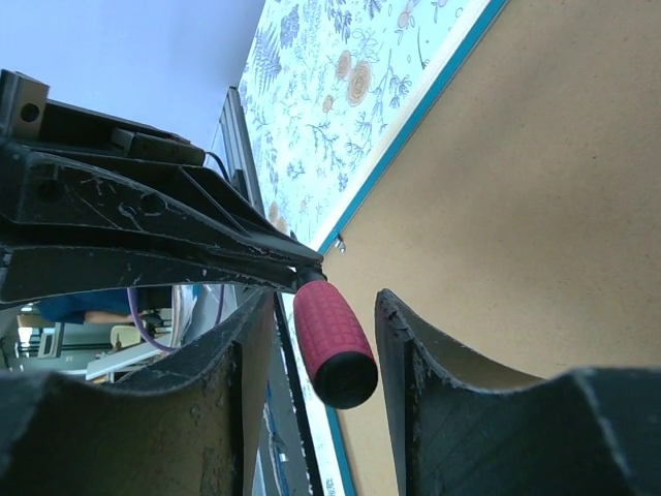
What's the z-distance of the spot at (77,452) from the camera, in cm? Its depth is about 3.6 cm.
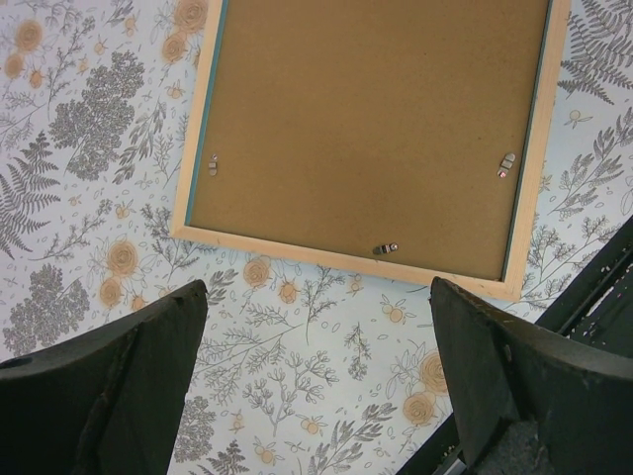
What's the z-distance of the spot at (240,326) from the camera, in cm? Its depth is about 39.7 cm.
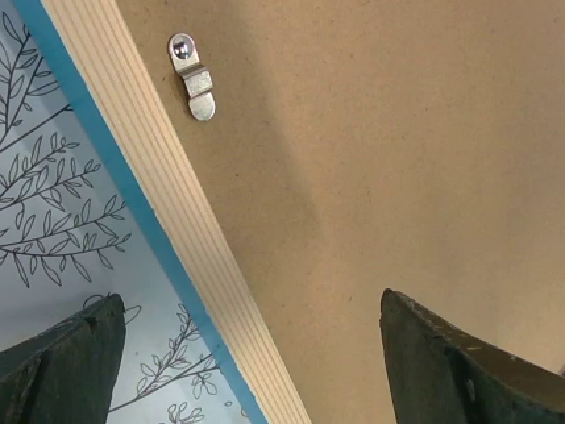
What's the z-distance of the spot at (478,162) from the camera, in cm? Its depth is about 23.3 cm.
